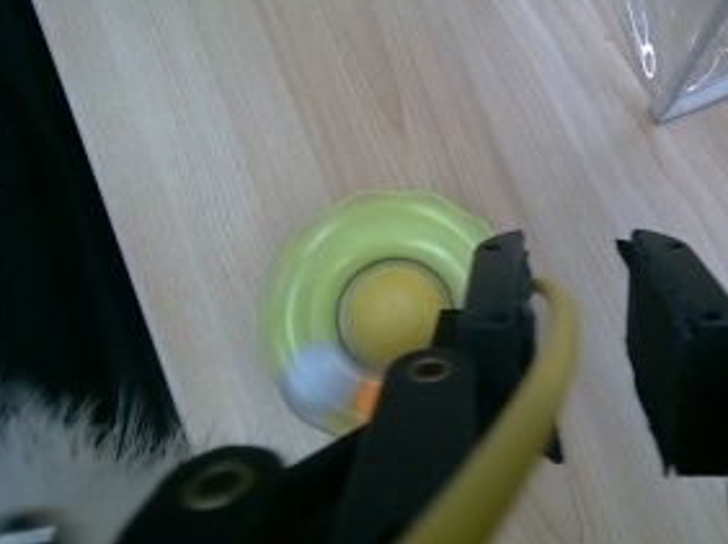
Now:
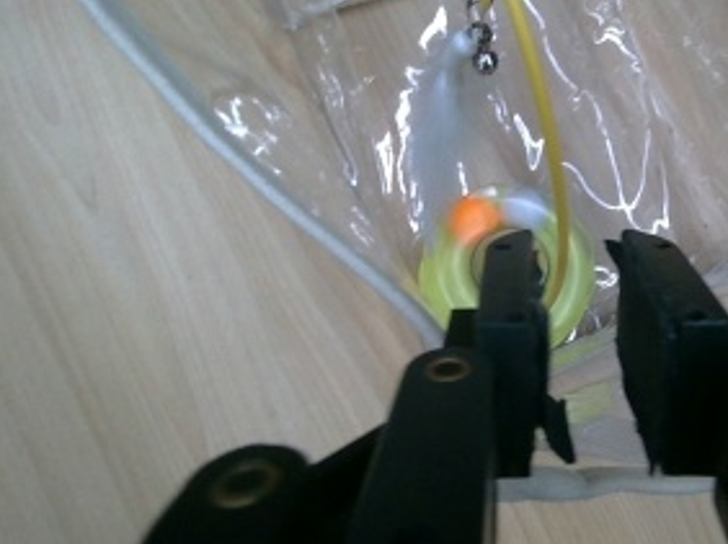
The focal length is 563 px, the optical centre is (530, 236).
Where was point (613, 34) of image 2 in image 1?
out of view
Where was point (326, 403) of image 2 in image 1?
[530, 86]
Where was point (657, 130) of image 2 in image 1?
out of view
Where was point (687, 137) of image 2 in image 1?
out of view
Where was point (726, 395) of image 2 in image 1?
on the gripper
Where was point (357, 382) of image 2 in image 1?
[562, 70]
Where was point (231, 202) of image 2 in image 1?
out of view
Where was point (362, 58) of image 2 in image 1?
out of view
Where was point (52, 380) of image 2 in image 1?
[248, 25]
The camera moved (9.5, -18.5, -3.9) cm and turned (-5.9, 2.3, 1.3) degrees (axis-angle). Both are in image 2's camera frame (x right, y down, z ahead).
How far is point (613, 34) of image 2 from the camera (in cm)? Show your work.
Same point in image 1: out of view, so can't triangulate
Depth by eye ≈ 35.1 cm
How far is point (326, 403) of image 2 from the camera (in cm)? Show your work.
Same point in image 1: (530, 86)
Lens distortion: small
With the camera's turn undone = (530, 86) rotated by (5.9, -2.3, -1.3) degrees = (503, 22)
Shift in y = 22 - 403 = -381 px
Pixels from centre = 22 - 236 = -214 px
Depth = (focal length × move down - pixels from centre × move ahead) / shift = (563 × (-18.5) - (-214) × (-3.9)) / (-381) = (-10415.5 - 834.6) / (-381) = -11250.1 / (-381) = 29.5 cm
